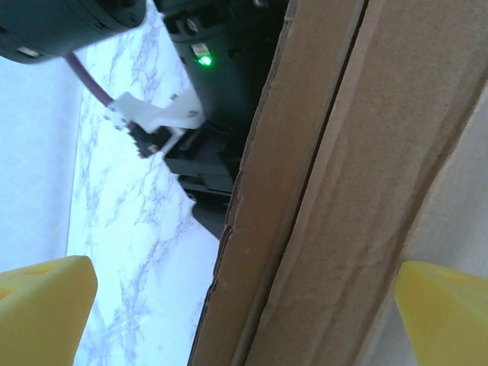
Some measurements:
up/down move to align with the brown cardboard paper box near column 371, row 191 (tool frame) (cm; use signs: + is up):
2.7
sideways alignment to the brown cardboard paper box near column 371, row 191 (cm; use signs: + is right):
3.7
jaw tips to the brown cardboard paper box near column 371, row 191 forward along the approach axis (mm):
7
